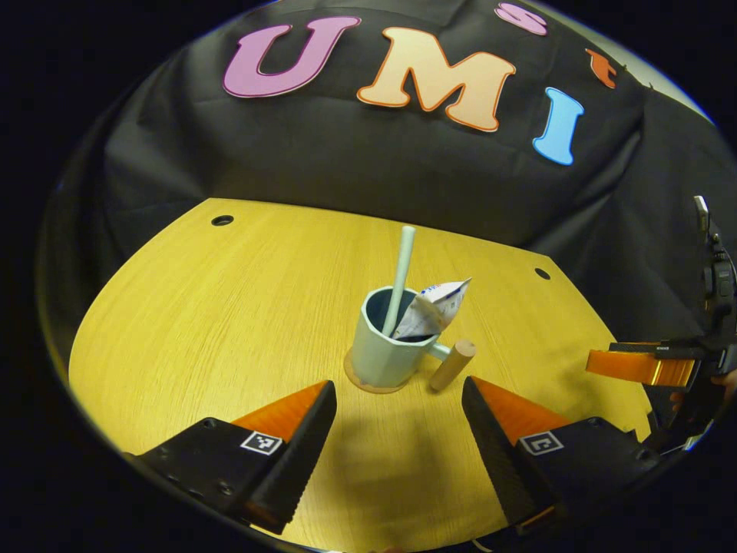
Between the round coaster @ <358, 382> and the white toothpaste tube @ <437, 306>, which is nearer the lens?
The white toothpaste tube.
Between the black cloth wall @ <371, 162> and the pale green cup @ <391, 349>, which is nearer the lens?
The pale green cup.
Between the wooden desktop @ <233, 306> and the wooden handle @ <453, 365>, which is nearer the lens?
The wooden handle.
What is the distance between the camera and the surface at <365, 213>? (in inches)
24.8 in.
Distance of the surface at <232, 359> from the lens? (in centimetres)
23.7 cm.
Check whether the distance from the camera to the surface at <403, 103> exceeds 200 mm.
Yes.
